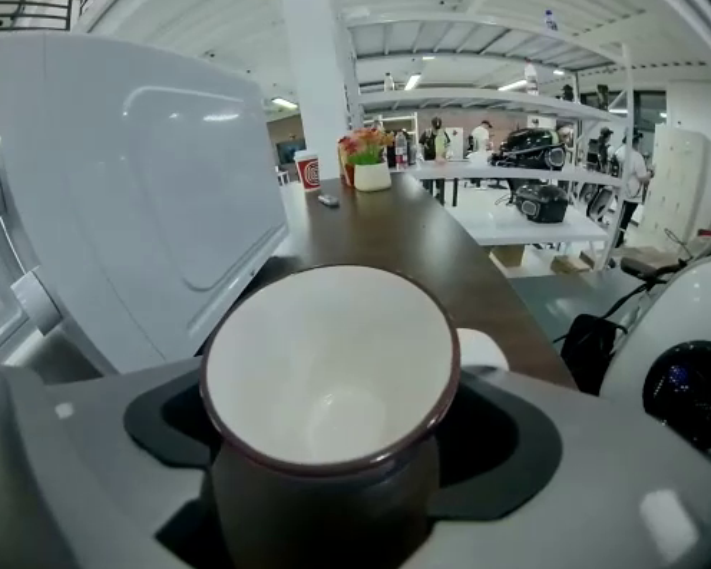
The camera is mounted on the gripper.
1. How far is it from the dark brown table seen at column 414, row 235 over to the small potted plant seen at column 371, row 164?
380 mm.
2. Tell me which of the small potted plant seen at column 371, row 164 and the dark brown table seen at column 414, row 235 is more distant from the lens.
The small potted plant.
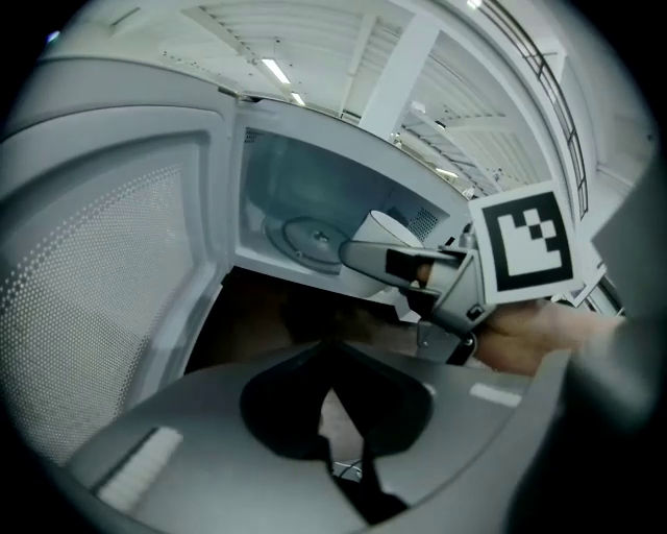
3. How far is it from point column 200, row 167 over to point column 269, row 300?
187 mm.
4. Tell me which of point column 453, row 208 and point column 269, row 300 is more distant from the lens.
Point column 269, row 300.
